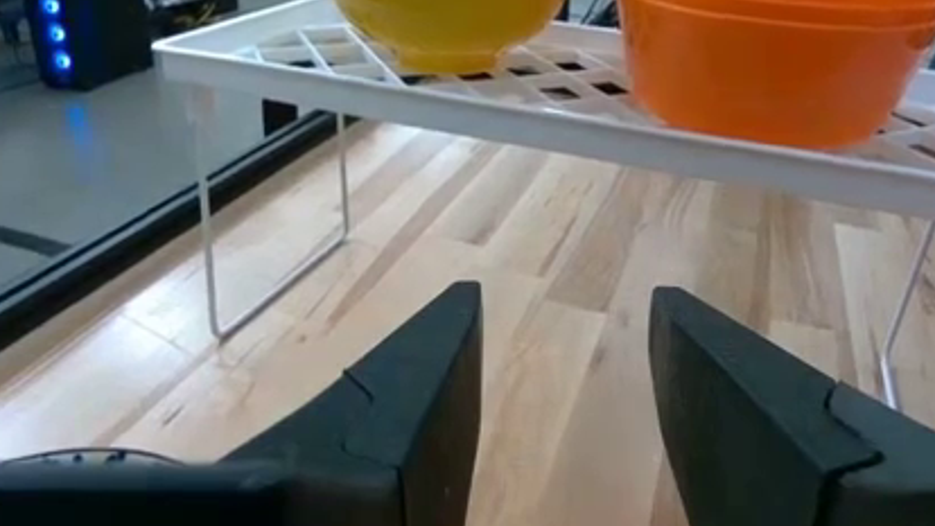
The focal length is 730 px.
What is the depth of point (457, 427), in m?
0.080
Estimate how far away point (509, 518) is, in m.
0.288
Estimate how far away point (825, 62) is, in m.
0.229
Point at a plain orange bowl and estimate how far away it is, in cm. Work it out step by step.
Pixel: (741, 77)
Endpoints: (625, 55), (903, 88)
Size in the image = sqrt((903 - 625)^2 + (88 - 55)^2) = 280 px
Actual size ≈ 9.5 cm
Depth = focal length * actual size / size in the image = 730 * 9.5 / 280 = 24.8 cm
